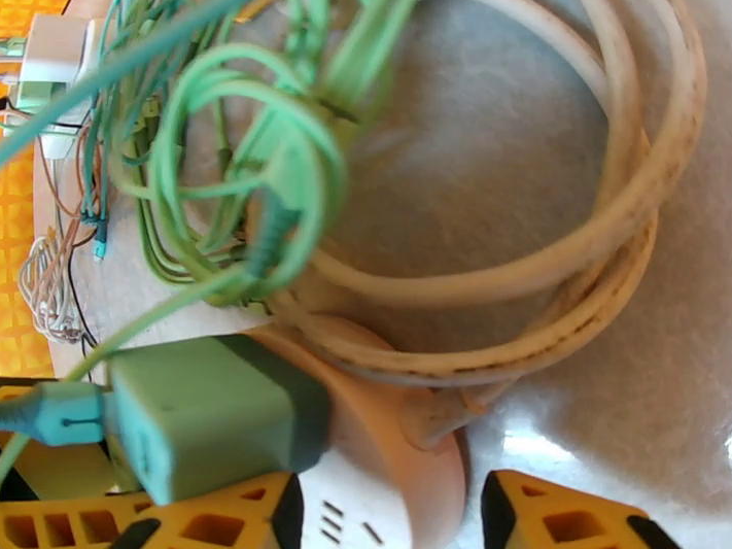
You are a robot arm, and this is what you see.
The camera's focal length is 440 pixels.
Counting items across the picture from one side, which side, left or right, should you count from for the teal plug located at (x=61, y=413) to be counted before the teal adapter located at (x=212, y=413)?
left
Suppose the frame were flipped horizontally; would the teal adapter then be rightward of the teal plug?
no
